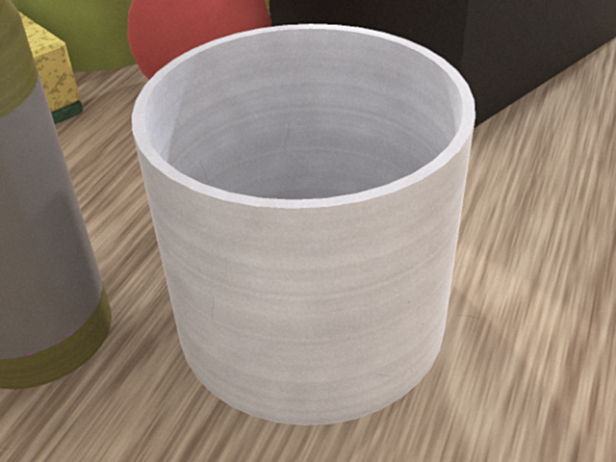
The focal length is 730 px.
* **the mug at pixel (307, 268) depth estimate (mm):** 172
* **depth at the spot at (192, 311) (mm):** 202
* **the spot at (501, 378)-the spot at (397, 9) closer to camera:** spot at (501, 378)
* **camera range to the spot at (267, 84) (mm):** 236
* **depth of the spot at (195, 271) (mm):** 187
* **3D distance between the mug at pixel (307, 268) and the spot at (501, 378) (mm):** 89
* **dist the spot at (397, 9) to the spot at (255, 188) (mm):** 107
